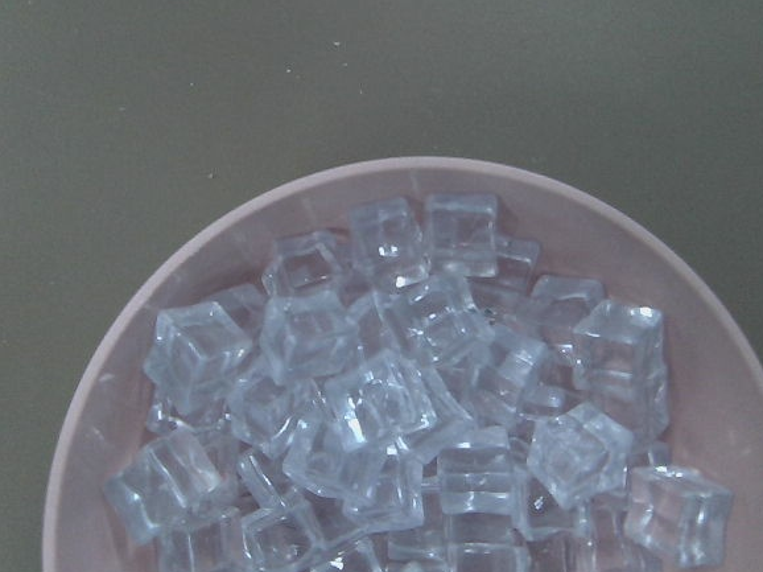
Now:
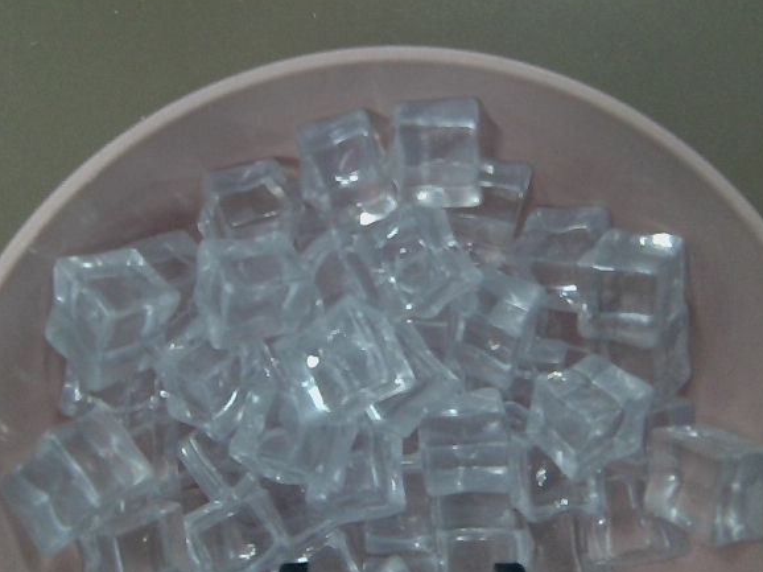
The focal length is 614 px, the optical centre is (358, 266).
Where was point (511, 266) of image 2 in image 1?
[520, 324]
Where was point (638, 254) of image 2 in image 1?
[624, 323]
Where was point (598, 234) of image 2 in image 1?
[594, 303]
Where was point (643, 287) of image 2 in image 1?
[627, 351]
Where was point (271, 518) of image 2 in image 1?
[310, 525]
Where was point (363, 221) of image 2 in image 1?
[398, 283]
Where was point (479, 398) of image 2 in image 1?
[489, 434]
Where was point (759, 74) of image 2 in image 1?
[751, 155]
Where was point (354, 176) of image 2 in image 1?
[394, 250]
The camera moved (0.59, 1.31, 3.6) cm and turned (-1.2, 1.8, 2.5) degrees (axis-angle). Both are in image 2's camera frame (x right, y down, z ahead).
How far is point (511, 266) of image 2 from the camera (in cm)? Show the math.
Same point in image 1: (520, 324)
Lens distortion: small
Without the rotation = (520, 324) rotated by (1.2, -1.8, -2.5) degrees = (501, 304)
Shift in y = 304 − 266 = 38 px
Pixels from centre = 304 − 266 = 38 px
Depth = (focal length × move down − pixels from centre × move ahead) / shift = (614 × 1.31 − 38 × 3.6) / 38 = (804.34 − 136.8) / 38 = 667.54 / 38 = 17.6 cm
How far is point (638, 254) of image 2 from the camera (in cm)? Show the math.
Same point in image 1: (624, 323)
Lens distortion: small
Without the rotation = (624, 323) rotated by (1.2, -1.8, -2.5) degrees = (603, 298)
Shift in y = 298 − 254 = 44 px
Pixels from centre = 298 − 266 = 32 px
Depth = (focal length × move down − pixels from centre × move ahead) / shift = (614 × 1.31 − 32 × 3.6) / 44 = (804.34 − 115.2) / 44 = 689.14 / 44 = 15.7 cm
